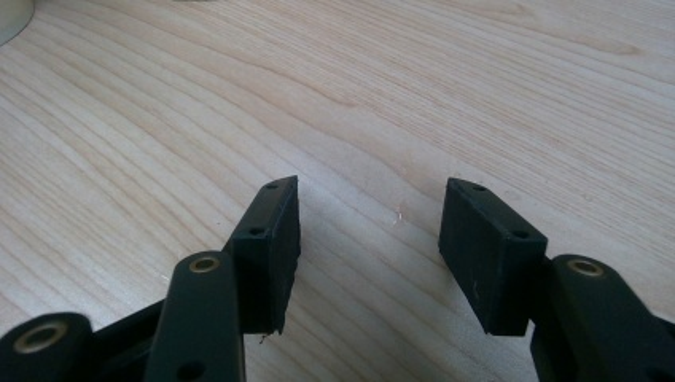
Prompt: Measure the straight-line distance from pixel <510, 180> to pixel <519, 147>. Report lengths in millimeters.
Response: Approx. 16mm

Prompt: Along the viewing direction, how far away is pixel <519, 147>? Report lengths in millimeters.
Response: Approx. 127mm

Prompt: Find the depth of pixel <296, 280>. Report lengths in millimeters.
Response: Approx. 105mm

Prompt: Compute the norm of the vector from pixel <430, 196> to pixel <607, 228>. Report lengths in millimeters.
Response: Approx. 57mm

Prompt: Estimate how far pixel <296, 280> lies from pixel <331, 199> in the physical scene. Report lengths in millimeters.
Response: Approx. 29mm

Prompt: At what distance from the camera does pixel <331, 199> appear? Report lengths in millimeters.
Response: Approx. 117mm

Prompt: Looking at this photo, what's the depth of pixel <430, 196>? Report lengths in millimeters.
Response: Approx. 117mm

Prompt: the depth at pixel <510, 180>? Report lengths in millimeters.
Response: Approx. 120mm

